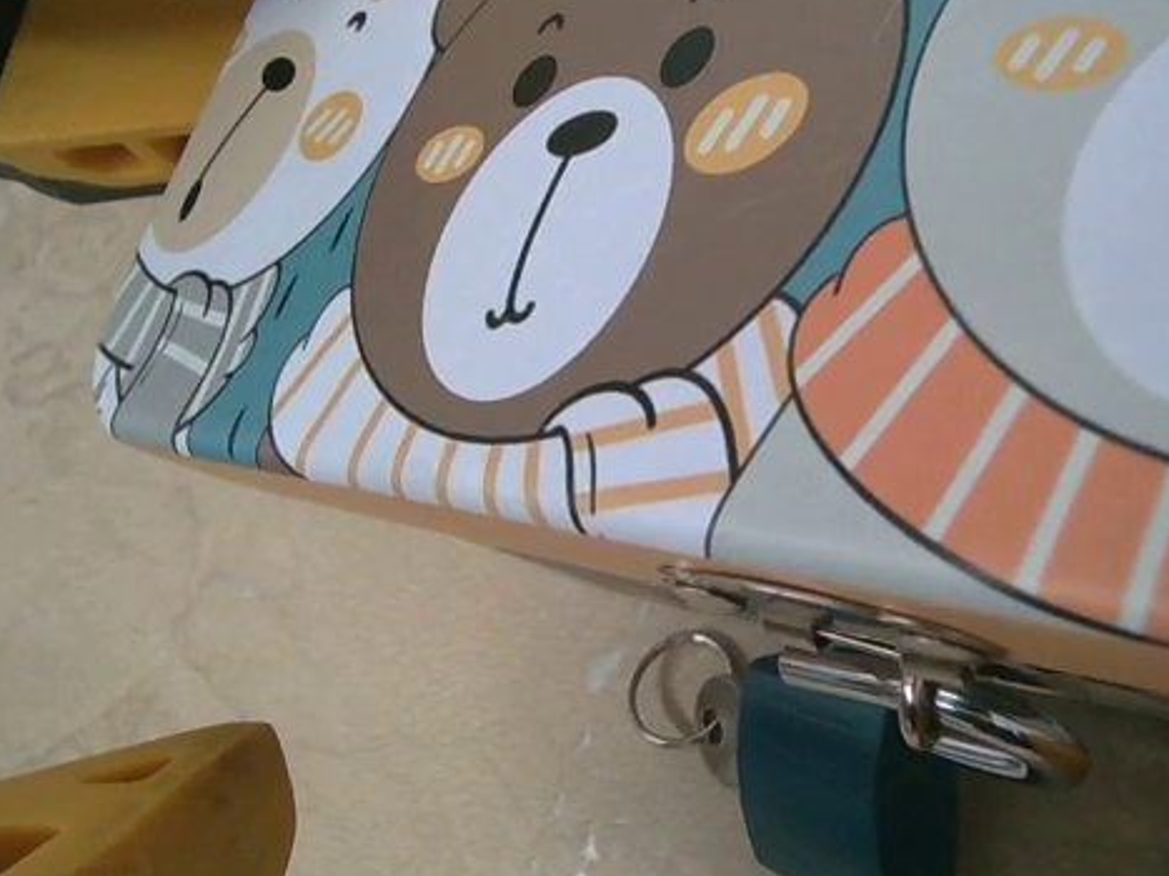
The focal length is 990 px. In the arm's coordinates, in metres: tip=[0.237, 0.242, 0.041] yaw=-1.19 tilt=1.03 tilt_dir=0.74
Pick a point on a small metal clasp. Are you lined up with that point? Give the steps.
Small metal clasp: at (954, 692)
Spot straight below the gripper: (750, 775)
Gap right in the image ~ 0.023 m
Gap up in the image ~ 0.006 m
Image right, in the arm's axes = (cos(yaw), sin(yaw)) = (cos(-1.19), sin(-1.19)) = (0.372, -0.928)
Image up, in the arm's axes = (-sin(yaw), cos(yaw)) = (0.928, 0.372)
Move = gap right * image right + gap up * image up = 0.023 * (0.372, -0.928) + 0.006 * (0.928, 0.372) = (0.014, -0.019) m
New position = tip + move = (0.237, 0.242) + (0.014, -0.019) = (0.251, 0.223) m
Distance to move = sqrt(0.014**2 + (-0.019)**2) = 0.024 m
Lined up (within 0.02 m)? 0.024 >= 0.02, so no
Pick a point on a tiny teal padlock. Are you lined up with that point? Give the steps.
Tiny teal padlock: at (849, 812)
Spot straight below the gripper: (750, 775)
Gap right in the image ~ 0.011 m
Gap up in the image ~ -0.003 m
Image right, in the arm's axes = (cos(yaw), sin(yaw)) = (cos(-1.19), sin(-1.19)) = (0.372, -0.928)
Image up, in the arm's axes = (-sin(yaw), cos(yaw)) = (0.928, 0.372)
Move = gap right * image right + gap up * image up = 0.011 * (0.372, -0.928) + (-0.003) * (0.928, 0.372) = (0.001, -0.011) m
New position = tip + move = (0.237, 0.242) + (0.001, -0.011) = (0.238, 0.231) m
Distance to move = sqrt(0.001**2 + (-0.011)**2) = 0.011 m
Lined up (within 0.02 m)? 0.011 < 0.02, so yes
